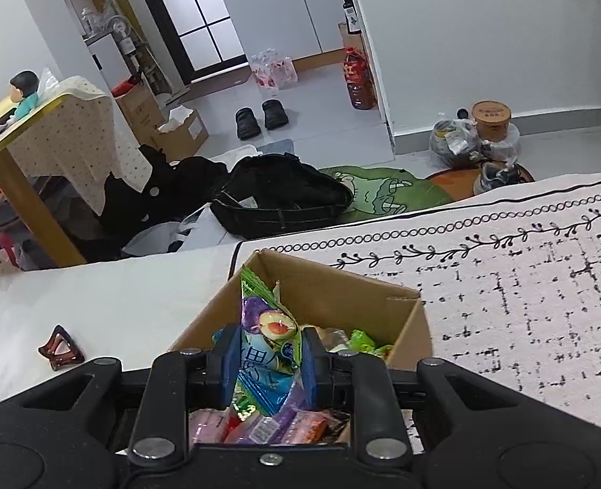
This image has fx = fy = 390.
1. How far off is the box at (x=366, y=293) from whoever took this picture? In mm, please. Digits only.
300
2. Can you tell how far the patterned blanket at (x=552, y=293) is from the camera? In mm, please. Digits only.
323
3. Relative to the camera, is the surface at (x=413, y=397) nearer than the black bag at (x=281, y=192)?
yes
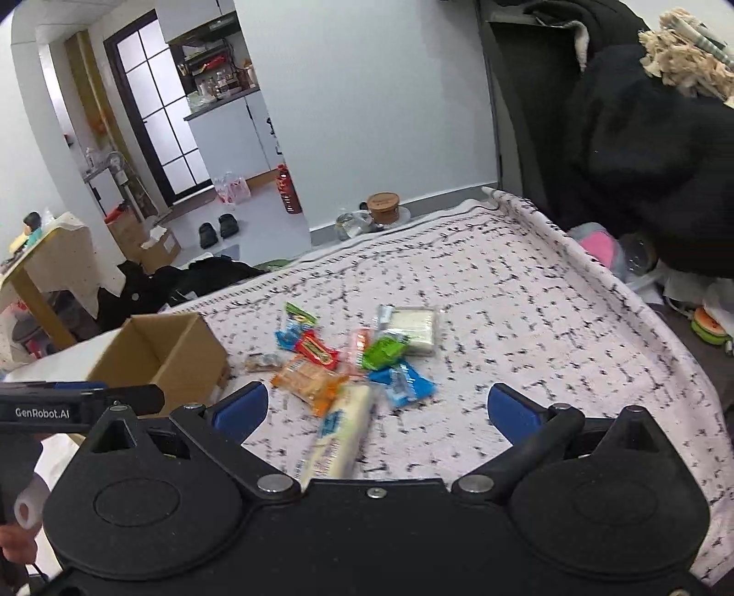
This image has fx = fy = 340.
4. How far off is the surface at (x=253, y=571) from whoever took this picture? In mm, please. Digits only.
35
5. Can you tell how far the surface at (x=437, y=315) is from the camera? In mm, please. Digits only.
387
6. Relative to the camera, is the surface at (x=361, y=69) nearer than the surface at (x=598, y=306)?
no
